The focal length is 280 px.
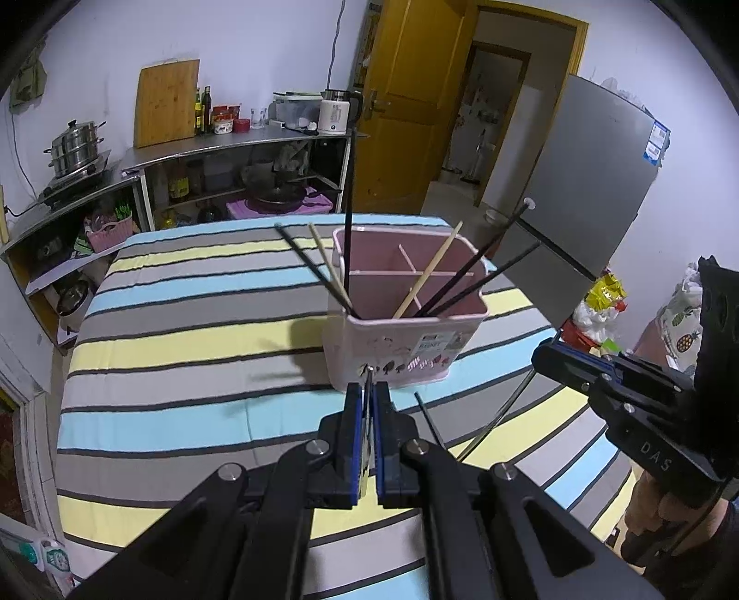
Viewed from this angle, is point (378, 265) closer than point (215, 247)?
Yes

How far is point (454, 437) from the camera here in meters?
0.277

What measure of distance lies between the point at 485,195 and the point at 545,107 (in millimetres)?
1283

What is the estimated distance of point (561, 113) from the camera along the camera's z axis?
27.70 inches

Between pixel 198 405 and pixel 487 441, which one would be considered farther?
pixel 487 441

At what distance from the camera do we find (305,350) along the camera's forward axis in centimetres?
32.0

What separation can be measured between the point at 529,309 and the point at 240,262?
0.492 meters

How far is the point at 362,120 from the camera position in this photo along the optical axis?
128.4 centimetres

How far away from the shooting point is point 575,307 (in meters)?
1.008

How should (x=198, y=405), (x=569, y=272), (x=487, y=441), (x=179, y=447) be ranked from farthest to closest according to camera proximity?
(x=569, y=272)
(x=487, y=441)
(x=198, y=405)
(x=179, y=447)

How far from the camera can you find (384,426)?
8.8 cm

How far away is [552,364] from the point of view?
0.134m

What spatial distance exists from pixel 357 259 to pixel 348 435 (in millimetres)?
220

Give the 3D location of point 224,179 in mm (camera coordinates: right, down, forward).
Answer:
(-743, -728, 1242)

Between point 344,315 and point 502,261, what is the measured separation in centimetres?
125.0

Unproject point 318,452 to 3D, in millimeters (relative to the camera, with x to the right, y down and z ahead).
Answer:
(-14, 40, 77)

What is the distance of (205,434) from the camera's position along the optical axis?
0.740 feet
